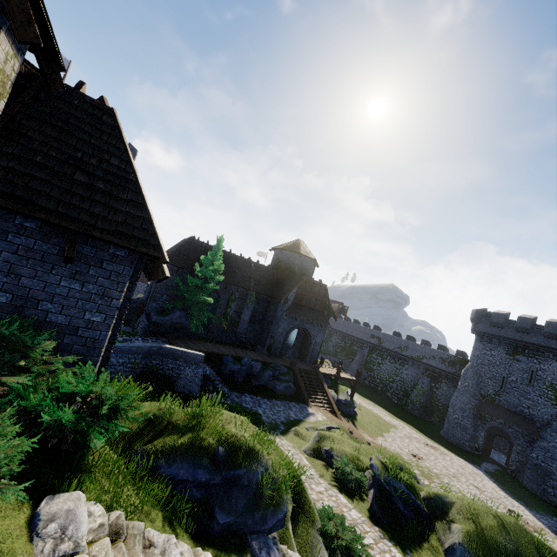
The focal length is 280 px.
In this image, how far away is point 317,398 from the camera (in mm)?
25969

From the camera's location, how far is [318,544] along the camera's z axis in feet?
26.9

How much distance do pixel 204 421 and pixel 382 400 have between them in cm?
4249

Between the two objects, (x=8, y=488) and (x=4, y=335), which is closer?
(x=8, y=488)

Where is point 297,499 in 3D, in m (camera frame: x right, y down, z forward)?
(0.61, 7.16, 9.01)

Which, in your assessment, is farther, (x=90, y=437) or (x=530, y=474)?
(x=530, y=474)

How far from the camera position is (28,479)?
3.64m

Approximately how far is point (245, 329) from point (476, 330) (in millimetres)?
29745

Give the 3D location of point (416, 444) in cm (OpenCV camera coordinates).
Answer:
(1425, 1712, 2877)

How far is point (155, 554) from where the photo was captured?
13.1 ft

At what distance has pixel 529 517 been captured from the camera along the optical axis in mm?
21234

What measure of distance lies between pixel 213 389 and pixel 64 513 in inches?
683

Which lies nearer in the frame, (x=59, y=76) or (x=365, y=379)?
(x=59, y=76)

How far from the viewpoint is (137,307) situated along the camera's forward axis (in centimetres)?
3084

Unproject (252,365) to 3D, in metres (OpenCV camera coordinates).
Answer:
(-2.15, 7.26, 23.36)

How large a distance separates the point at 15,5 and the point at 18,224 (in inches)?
132

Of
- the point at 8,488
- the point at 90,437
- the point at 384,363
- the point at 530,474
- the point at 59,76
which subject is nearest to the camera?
the point at 8,488

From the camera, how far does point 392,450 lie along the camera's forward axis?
2522 centimetres

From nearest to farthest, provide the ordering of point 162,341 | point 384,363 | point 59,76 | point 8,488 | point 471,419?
1. point 8,488
2. point 59,76
3. point 162,341
4. point 471,419
5. point 384,363

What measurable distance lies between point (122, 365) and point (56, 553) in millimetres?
14558

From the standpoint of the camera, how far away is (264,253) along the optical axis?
239ft

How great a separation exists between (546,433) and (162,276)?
40.2 meters

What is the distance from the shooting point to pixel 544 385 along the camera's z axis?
29.6 m
